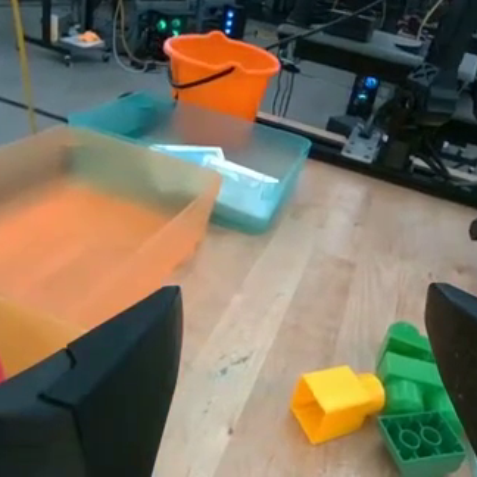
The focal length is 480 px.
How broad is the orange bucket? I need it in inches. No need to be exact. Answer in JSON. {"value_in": 5}
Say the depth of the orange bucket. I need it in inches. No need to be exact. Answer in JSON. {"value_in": 25}
